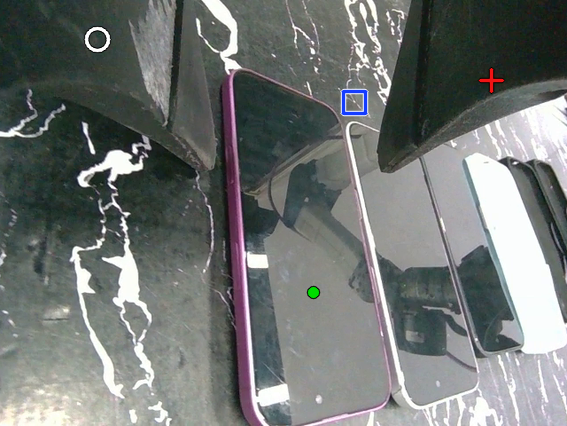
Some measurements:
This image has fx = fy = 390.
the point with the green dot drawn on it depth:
15.5 cm
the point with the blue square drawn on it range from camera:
23.8 cm
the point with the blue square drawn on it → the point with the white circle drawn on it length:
20.0 cm
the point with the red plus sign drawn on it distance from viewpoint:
7.0 cm
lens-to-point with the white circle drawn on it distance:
5.6 cm
